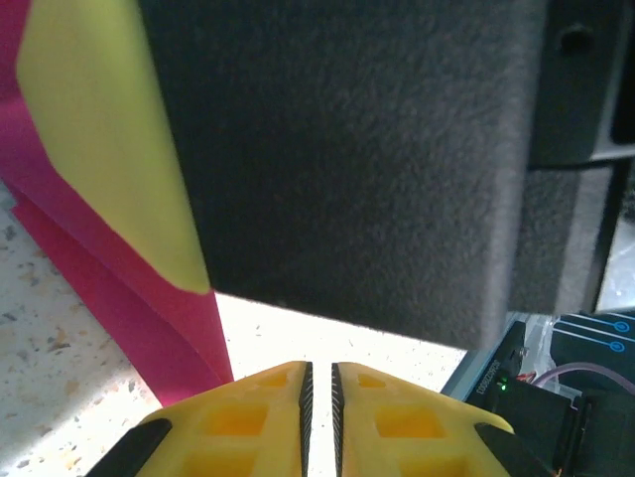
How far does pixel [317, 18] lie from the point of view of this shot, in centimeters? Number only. 2.8
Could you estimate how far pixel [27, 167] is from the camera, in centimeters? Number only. 7.2
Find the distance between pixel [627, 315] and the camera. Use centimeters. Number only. 54.7
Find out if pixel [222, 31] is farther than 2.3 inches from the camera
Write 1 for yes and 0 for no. 0
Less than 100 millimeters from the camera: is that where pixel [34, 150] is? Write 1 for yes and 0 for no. 1
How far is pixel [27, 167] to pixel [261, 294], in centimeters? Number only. 6.1
